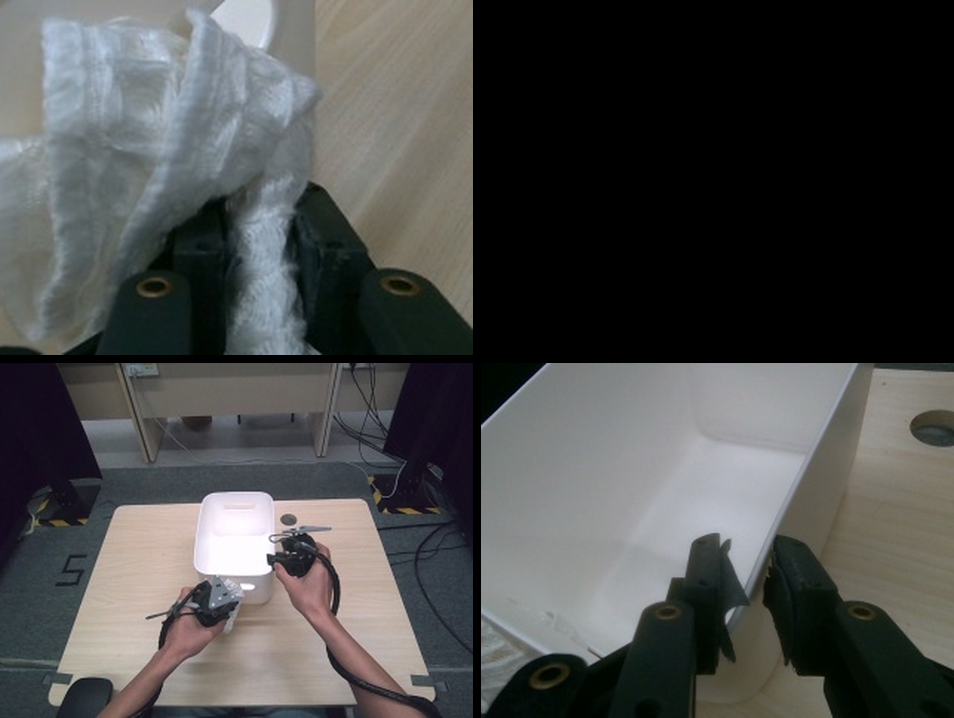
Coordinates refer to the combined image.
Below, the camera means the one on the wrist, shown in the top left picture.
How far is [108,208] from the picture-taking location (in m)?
0.081

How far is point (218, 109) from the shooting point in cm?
8.3

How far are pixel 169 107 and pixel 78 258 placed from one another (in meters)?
0.032

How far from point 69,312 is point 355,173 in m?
0.143

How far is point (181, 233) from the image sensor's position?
0.269ft

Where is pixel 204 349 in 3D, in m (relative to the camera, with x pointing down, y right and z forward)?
(0.030, -0.006, 0.077)

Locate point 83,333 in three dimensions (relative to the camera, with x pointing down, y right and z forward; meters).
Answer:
(0.032, -0.032, 0.091)

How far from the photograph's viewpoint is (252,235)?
0.286 ft

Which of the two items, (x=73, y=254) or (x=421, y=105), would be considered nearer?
(x=73, y=254)

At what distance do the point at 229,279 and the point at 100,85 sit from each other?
42mm

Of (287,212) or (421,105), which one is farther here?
(421,105)

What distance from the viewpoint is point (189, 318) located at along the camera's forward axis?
0.063m

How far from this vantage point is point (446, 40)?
22.6cm

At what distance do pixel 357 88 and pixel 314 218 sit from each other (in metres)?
0.150

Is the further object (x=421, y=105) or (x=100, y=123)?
(x=421, y=105)

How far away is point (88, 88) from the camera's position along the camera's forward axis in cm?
7.5

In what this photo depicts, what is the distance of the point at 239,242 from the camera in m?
0.087

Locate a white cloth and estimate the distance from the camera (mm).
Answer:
(135, 191), 82 mm
